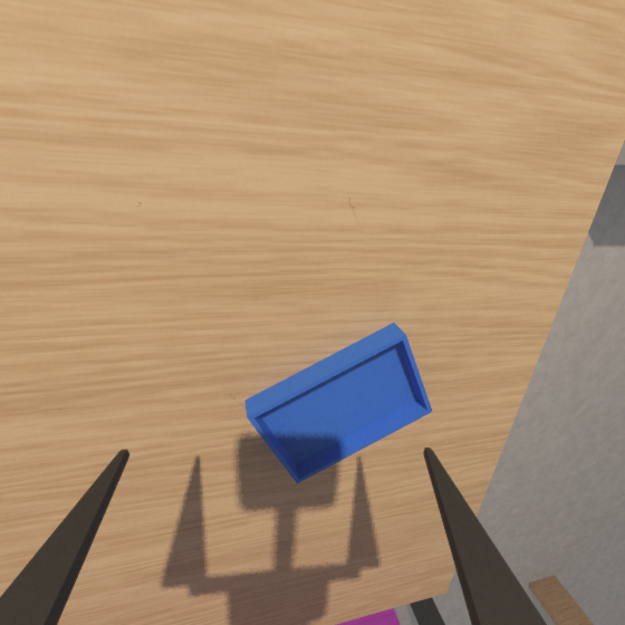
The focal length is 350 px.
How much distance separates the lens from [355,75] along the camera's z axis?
0.157 m

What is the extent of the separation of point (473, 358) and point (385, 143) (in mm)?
162

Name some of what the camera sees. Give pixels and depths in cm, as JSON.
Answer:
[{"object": "tray", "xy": [340, 403], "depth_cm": 23.4}]

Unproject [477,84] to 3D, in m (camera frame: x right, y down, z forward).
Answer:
(0.080, -0.112, 0.171)

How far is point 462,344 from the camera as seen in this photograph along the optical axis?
24.2 cm

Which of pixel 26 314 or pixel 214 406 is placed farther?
pixel 214 406

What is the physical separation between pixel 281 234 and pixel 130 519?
8.49 inches

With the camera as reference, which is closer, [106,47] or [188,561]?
[106,47]

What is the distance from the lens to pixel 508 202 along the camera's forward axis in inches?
8.01

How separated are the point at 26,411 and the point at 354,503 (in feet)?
0.779

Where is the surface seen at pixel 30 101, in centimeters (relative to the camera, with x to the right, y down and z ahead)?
(-10.7, -8.1, 13.3)

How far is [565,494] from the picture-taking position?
6.989ft

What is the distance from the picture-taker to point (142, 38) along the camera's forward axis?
134mm

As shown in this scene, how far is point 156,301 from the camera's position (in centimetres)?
17.8

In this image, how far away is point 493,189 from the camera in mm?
198

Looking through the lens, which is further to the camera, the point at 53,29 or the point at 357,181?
the point at 357,181

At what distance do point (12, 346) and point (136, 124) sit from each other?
121 millimetres

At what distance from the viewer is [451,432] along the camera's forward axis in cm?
28.0
